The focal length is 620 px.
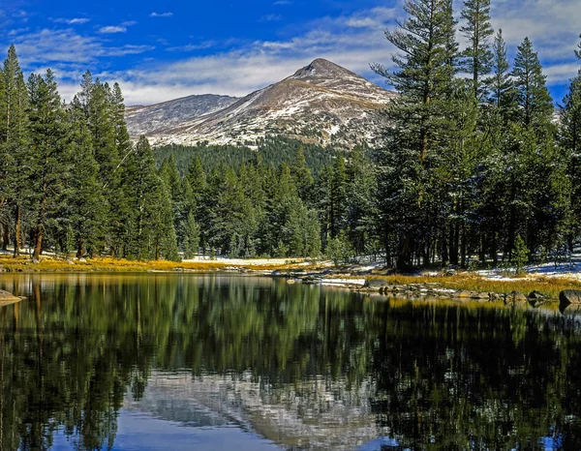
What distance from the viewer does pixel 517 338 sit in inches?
882

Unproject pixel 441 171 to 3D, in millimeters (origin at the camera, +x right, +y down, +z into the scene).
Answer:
(12229, -4365, 50406)

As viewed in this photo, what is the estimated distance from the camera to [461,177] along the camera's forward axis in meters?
50.5

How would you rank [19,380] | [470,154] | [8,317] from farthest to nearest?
[470,154]
[8,317]
[19,380]

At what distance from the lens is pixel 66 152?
2827 inches

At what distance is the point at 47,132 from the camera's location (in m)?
71.4

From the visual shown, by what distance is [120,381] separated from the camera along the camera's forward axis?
1466cm

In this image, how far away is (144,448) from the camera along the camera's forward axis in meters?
10.1

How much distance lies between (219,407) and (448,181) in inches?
1648

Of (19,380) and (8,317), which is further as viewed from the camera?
(8,317)

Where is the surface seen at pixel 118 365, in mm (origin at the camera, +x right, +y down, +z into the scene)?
(-4578, 3727, 16531)

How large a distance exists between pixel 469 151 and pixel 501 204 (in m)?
5.78

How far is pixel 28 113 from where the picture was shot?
73625 millimetres

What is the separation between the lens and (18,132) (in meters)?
66.3

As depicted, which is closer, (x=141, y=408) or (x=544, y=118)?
(x=141, y=408)

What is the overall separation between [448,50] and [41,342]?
48.1m

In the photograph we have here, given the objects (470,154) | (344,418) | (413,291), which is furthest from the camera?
(470,154)

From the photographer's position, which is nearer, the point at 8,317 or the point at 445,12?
the point at 8,317

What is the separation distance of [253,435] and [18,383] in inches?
249

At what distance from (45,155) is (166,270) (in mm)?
19860

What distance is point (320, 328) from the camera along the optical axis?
979 inches

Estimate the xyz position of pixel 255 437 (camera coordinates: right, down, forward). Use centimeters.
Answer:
(-61, 368, 1076)

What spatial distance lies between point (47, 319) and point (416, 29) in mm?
40493
